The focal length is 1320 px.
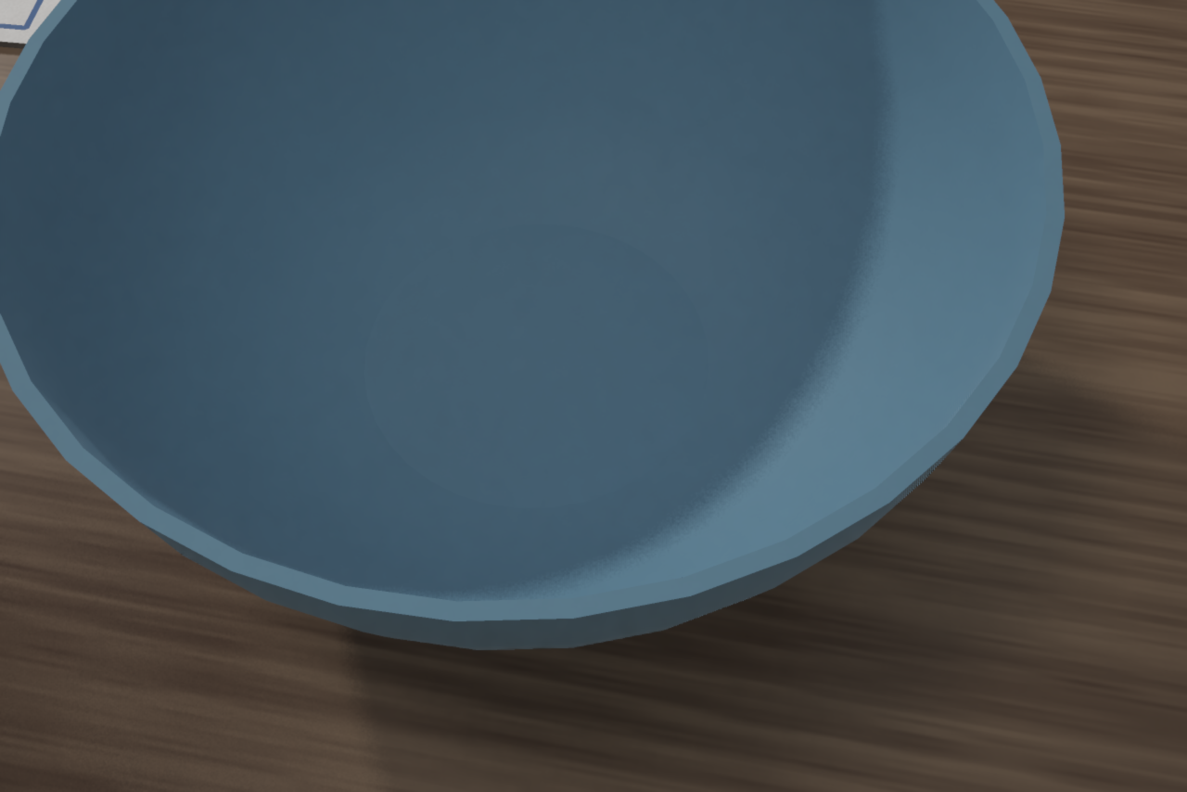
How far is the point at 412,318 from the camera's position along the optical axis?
299mm

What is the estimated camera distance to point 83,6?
253 millimetres

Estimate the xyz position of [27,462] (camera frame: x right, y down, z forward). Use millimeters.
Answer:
(-122, 14, 284)

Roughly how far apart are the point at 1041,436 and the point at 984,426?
0.040 feet

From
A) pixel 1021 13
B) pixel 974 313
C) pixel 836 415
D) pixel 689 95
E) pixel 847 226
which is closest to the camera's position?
pixel 974 313

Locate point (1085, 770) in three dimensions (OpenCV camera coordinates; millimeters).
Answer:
(92, 70, 246)

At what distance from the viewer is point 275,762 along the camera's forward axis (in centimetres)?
24.8

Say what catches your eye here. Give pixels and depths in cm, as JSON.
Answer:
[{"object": "bowl", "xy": [518, 288], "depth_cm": 30.4}]

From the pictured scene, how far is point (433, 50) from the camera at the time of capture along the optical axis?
310 millimetres

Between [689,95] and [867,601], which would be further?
[689,95]

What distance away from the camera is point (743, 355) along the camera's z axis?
0.290 meters

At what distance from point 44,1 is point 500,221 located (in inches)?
5.98

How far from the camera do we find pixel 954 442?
0.645 ft

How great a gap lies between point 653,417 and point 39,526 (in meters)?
0.131

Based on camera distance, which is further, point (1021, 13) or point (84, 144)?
point (1021, 13)

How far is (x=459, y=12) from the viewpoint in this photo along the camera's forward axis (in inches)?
12.12

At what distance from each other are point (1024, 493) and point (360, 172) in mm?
165

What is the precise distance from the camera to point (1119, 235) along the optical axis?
1.038 ft
